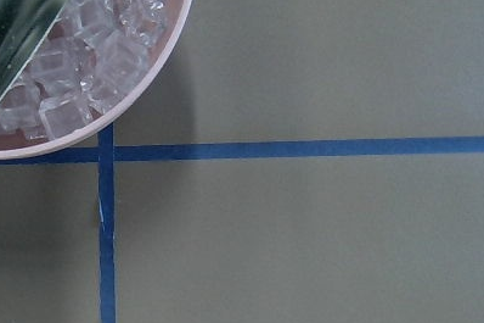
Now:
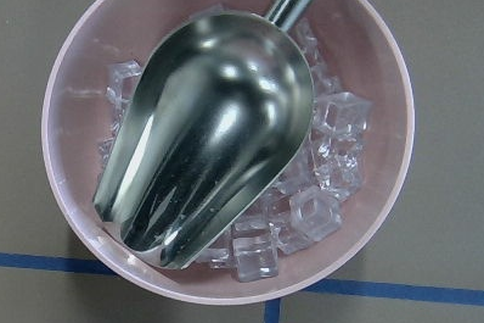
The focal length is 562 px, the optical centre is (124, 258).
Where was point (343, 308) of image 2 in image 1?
[177, 174]
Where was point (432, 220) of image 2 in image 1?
[258, 72]
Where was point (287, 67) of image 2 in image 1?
out of view
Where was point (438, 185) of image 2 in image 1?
[261, 36]
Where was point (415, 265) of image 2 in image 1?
[245, 121]
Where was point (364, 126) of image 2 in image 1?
out of view
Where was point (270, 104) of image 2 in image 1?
out of view
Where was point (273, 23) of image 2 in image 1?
out of view
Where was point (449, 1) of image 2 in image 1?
out of view
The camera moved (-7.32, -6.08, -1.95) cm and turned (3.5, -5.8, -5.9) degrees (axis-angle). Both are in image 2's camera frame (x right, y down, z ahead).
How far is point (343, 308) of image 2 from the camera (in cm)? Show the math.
Match in image 1: (177, 174)
Lens distortion: small
With the camera's turn undone = (177, 174) rotated by (-3.5, 5.8, 5.9) degrees = (241, 217)
Shift in x = 241 - 343 = -102 px
Pixels from centre = 241 - 124 = 117 px
Depth = (focal length * move right - pixels from centre * move ahead) / shift = (562 * (-7.32) - 117 * (-1.95)) / (-102) = (-4113.84 - (-228.15)) / (-102) = -3885.69 / (-102) = 38.1 cm
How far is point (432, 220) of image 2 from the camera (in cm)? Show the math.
Match in image 1: (258, 72)
Lens distortion: small
With the camera's turn undone = (258, 72) rotated by (-3.5, 5.8, 5.9) degrees = (334, 122)
Shift in x = 334 - 432 = -98 px
Pixels from centre = 334 - 124 = 210 px
Depth = (focal length * move right - pixels from centre * move ahead) / shift = (562 * (-7.32) - 210 * (-1.95)) / (-98) = (-4113.84 - (-409.5)) / (-98) = -3704.34 / (-98) = 37.8 cm
